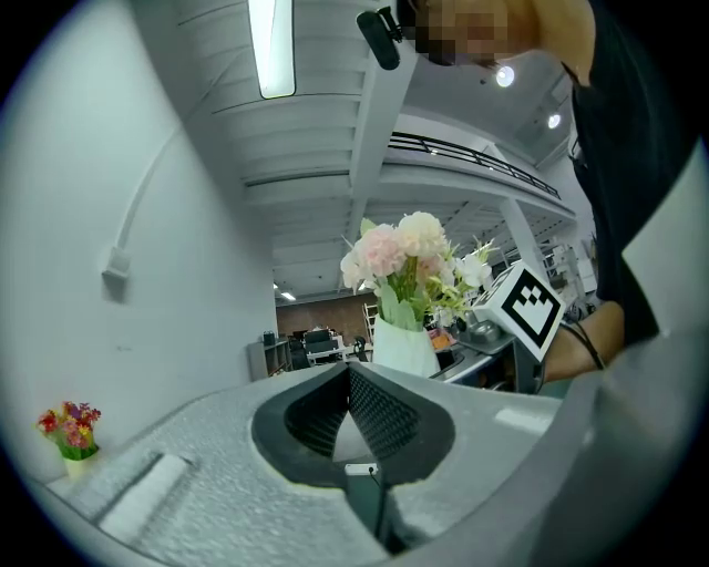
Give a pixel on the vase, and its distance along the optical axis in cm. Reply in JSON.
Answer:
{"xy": [401, 344], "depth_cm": 14.9}

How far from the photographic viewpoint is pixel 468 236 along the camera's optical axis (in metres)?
3.66

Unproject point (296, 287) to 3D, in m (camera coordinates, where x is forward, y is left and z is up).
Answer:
(4.101, 1.446, -0.123)

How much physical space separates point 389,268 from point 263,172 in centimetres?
173.1

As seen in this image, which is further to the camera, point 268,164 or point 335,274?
point 335,274

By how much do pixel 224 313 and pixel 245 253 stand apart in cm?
70.2

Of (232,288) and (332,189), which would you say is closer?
(232,288)

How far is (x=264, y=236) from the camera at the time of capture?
2.04m

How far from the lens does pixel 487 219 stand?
2959 mm

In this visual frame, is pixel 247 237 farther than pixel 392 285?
Yes

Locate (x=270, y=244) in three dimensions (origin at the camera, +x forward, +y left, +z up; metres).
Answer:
(2.304, 1.228, 0.574)

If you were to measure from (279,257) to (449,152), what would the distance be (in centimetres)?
355.7

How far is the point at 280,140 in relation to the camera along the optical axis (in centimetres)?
101.0

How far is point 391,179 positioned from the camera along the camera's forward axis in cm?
149.3

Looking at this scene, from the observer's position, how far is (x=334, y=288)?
464.1 cm

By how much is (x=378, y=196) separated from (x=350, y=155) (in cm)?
50.7

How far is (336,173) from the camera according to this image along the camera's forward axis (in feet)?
4.98

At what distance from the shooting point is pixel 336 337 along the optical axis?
402.3 cm
